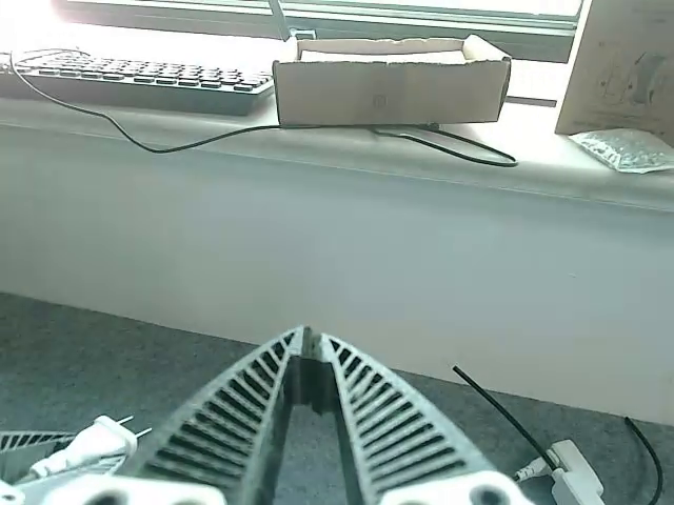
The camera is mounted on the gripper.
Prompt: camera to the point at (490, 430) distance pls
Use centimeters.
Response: About 47.6 cm

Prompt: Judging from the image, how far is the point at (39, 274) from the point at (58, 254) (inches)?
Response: About 2.1 in

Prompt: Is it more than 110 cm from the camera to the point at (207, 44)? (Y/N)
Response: N

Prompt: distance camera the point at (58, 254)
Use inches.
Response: About 21.9 in

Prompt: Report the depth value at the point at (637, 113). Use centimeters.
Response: About 38.9 cm

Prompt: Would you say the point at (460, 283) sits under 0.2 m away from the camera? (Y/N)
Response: N

